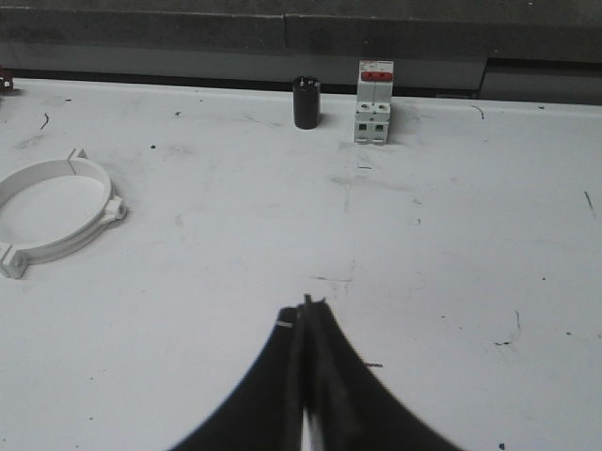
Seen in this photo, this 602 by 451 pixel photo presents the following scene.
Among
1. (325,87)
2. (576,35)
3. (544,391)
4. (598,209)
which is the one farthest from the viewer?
(325,87)

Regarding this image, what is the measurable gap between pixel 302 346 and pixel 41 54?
65.1 cm

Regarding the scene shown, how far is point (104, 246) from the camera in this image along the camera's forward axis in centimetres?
41.9

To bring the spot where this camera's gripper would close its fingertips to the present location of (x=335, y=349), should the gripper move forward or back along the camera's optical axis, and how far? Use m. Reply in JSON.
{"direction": "back", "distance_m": 0.028}

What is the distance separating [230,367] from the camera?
1.102 feet

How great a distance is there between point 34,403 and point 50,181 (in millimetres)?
240

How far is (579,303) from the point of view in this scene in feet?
1.191

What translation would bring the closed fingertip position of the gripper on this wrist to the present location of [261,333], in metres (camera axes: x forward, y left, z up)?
(0.238, 0.031, -0.059)

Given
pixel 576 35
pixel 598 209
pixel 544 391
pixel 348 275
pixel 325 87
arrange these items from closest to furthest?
pixel 544 391 → pixel 348 275 → pixel 598 209 → pixel 576 35 → pixel 325 87

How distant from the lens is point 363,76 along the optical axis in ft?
1.533

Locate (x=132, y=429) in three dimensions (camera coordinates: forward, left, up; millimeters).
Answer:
(308, 110, -142)

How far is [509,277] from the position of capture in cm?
38.2

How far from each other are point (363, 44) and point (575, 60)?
0.223m

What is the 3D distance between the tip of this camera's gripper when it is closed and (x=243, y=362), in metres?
0.238

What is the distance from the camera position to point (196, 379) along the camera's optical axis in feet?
1.086

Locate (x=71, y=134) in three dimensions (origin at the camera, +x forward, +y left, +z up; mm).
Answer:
(533, 258, 91)

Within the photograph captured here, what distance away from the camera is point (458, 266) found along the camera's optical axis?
0.391m

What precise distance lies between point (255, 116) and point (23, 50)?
0.321m

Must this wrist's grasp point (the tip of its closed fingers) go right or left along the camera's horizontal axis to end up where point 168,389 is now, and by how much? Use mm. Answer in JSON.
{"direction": "left", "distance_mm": 94}

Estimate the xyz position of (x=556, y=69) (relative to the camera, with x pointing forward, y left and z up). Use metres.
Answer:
(0.521, -0.288, 0.163)

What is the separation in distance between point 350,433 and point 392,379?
0.282 m

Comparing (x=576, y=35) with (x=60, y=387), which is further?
(x=576, y=35)

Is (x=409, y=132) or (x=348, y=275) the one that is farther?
(x=409, y=132)

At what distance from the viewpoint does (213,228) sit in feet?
1.408

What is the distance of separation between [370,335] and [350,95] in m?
0.324

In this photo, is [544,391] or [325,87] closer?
[544,391]

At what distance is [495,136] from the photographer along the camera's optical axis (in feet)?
1.665
